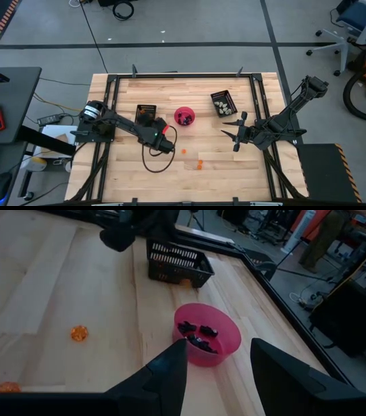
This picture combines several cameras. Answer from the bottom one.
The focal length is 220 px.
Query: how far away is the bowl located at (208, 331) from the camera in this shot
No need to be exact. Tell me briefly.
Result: Maybe 41 cm.
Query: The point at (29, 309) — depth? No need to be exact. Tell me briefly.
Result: It's 34 cm away.
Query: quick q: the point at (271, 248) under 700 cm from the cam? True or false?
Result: true
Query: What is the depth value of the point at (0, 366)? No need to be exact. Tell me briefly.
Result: Roughly 27 cm from the viewpoint.
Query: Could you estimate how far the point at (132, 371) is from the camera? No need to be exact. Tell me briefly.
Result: It's about 31 cm away.
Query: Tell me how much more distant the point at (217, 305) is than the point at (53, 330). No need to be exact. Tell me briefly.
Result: Roughly 18 cm.
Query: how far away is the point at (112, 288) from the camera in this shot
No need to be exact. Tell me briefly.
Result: It's roughly 44 cm from the lens.
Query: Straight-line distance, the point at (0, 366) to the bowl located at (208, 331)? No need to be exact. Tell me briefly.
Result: Just about 29 cm.
